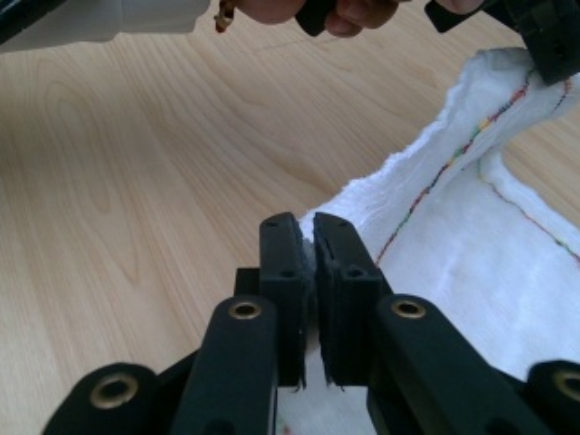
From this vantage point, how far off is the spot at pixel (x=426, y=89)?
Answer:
35 centimeters
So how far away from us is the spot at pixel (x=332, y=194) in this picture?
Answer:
25 centimeters
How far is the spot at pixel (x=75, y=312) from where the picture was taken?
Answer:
18 centimeters
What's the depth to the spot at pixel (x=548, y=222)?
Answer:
27 centimeters
